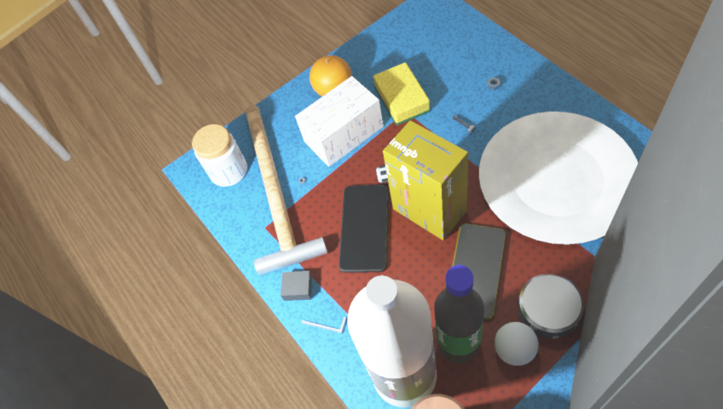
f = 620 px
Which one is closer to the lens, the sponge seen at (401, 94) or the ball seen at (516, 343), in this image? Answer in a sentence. The ball sits closer.
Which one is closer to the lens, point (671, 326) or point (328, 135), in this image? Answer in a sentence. Point (671, 326) sits closer.
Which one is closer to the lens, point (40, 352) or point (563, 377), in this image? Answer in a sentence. Point (563, 377) sits closer.
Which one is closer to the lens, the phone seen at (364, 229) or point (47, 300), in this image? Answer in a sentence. The phone seen at (364, 229) sits closer.
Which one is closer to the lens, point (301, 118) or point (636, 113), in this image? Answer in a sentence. Point (301, 118) sits closer.
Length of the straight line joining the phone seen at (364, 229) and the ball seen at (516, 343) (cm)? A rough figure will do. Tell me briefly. About 29 cm, straight-line.
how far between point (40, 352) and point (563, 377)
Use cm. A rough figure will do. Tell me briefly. Approximately 81 cm.
